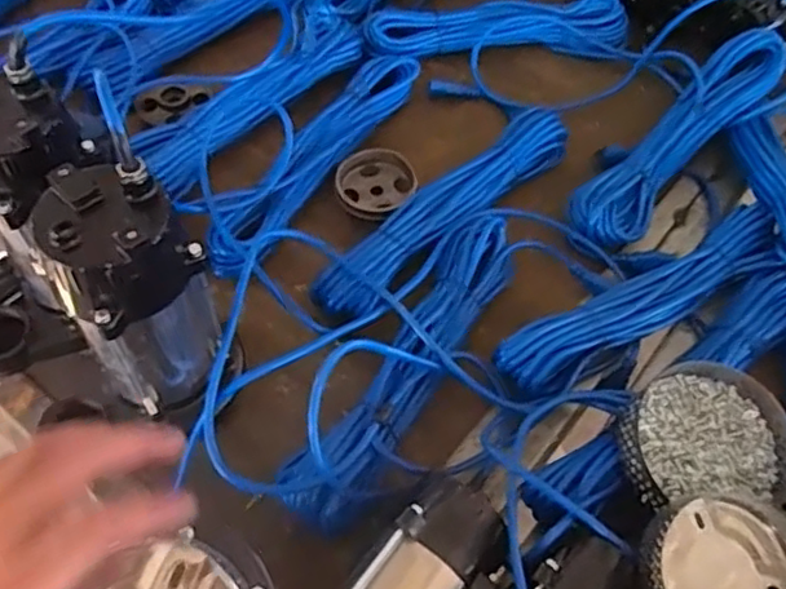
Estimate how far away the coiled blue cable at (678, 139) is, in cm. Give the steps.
Edge pixels: (783, 39), (586, 237)
True span ≈ 31.0 cm
Apparent span = √((783 - 586)² + (237 - 39)²) = 279 px
Focal length ≈ 740 px
Distance = focal length × true span / apparent span = 740 × 31.0 / 279 = 82.2 cm
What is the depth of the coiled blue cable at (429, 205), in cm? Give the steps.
Edge pixels: (322, 309), (560, 118)
True span ≈ 31.9 cm
Apparent span = √((560 - 322)² + (309 - 118)²) = 305 px
Distance = focal length × true span / apparent span = 740 × 31.9 / 305 = 77.4 cm
